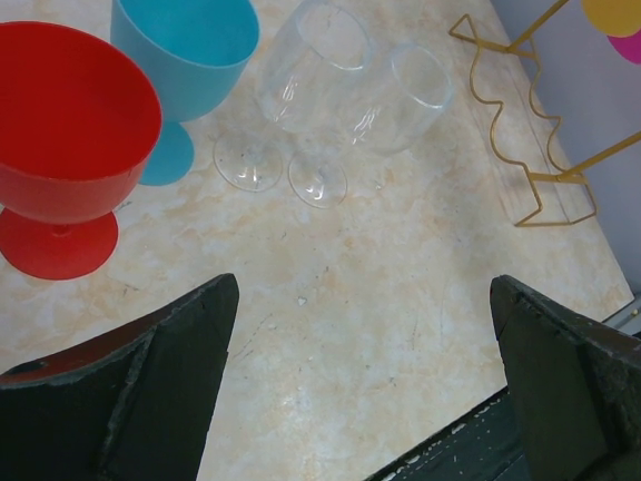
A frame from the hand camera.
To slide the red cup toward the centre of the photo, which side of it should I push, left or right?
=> Left.
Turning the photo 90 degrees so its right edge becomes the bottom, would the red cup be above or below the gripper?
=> Above.
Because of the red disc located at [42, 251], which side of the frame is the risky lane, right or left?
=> Left.
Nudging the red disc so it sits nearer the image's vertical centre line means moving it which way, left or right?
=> Right.
